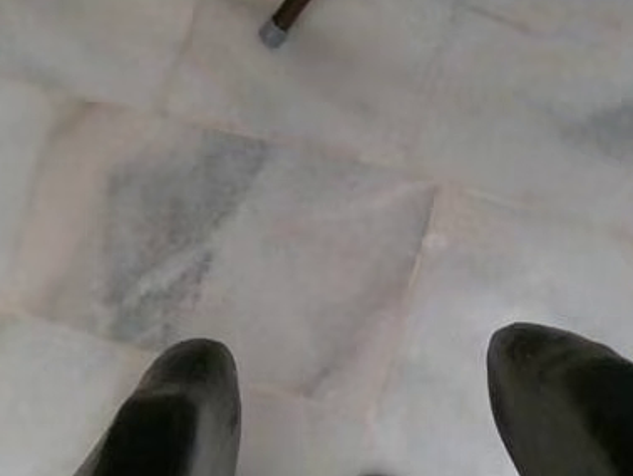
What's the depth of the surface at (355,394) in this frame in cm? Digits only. 66
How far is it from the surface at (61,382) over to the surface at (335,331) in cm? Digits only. 30
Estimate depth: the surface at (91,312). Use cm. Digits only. 71
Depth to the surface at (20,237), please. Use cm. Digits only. 75
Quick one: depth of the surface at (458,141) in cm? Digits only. 71
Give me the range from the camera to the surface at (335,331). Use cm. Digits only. 68
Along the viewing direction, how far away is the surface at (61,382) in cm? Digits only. 70
